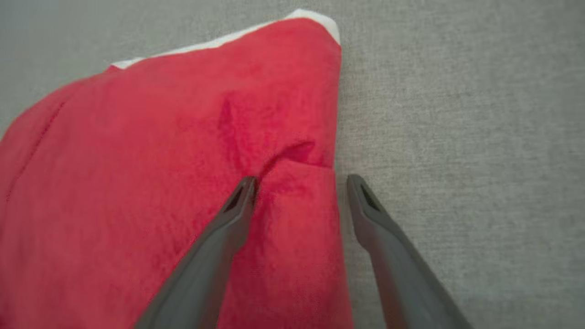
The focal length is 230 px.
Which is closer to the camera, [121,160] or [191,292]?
[191,292]

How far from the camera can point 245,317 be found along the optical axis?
96 millimetres

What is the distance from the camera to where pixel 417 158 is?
0.337ft

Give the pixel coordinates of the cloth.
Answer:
[159, 160]

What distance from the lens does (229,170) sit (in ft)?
0.37

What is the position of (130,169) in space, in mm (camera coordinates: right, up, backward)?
(-91, -4, -124)

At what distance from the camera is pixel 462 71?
0.356 ft

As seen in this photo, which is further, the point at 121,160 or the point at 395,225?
the point at 121,160

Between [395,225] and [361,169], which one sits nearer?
[395,225]

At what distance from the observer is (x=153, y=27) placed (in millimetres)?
178

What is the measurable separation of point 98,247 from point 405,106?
177 mm

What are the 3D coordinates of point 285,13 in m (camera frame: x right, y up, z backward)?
(-0.005, 0.098, -0.147)

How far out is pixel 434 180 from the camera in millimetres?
99

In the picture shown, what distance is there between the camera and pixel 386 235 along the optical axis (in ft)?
0.25

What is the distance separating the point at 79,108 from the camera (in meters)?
0.14

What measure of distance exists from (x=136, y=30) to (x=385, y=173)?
0.734 ft

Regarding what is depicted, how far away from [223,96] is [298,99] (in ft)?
0.13

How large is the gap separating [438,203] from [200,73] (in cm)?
13.5
